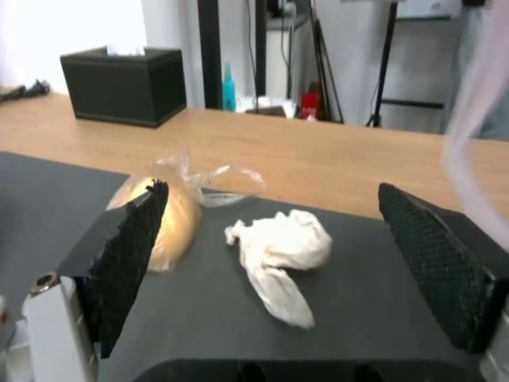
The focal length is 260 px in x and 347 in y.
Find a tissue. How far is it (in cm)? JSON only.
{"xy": [281, 249], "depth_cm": 20.8}
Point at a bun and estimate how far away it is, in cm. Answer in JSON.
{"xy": [175, 217], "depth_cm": 23.5}
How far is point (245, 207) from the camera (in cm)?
30.3
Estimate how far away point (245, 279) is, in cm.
22.7
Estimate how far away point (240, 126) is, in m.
0.49
